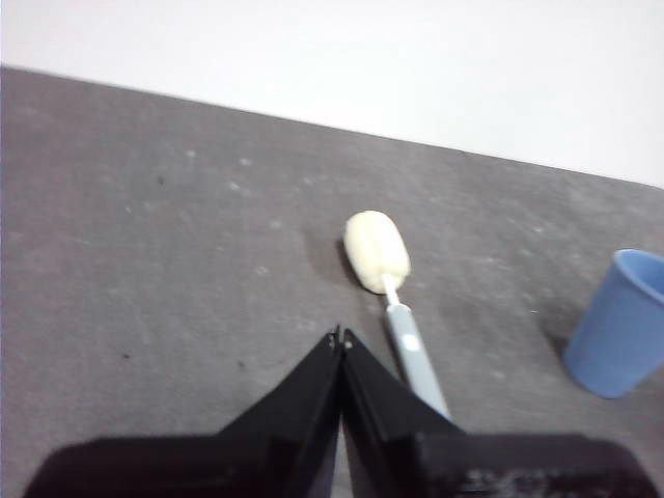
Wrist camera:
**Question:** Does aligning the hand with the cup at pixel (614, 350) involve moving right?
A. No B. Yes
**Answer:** B

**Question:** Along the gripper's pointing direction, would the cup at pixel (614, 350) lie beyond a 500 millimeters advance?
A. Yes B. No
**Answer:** B

